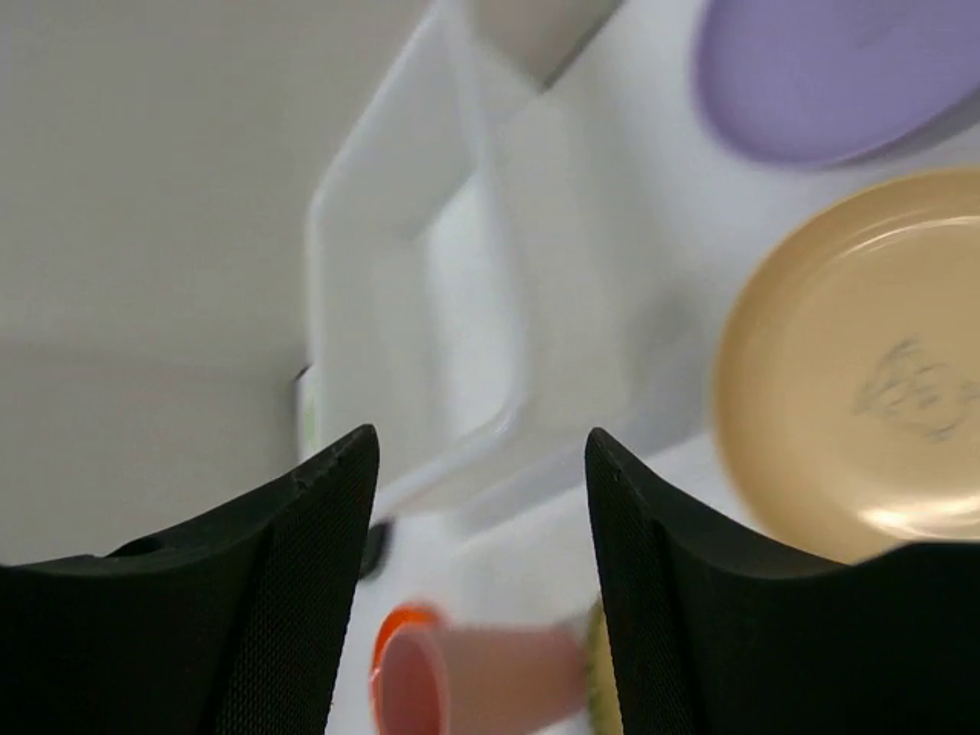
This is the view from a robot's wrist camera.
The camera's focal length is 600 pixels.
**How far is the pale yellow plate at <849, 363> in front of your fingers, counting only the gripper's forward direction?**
Looks like 4.6 inches.

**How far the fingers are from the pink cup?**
I'd put it at 10.2 inches.

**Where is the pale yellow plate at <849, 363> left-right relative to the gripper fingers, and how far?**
For the pale yellow plate at <849, 363>: 7.2 inches right.

